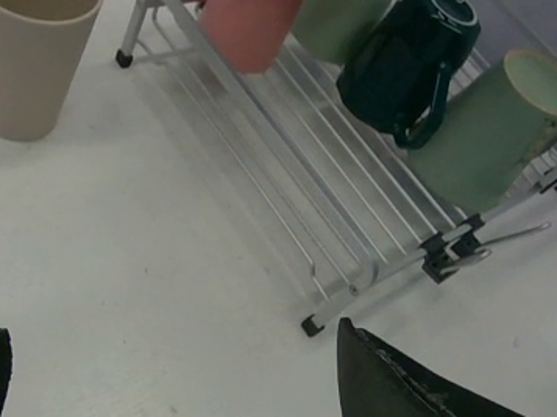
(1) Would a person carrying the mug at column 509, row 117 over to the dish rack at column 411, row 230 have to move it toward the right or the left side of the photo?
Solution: left
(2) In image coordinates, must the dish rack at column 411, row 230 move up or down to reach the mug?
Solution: up
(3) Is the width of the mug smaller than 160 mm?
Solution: yes
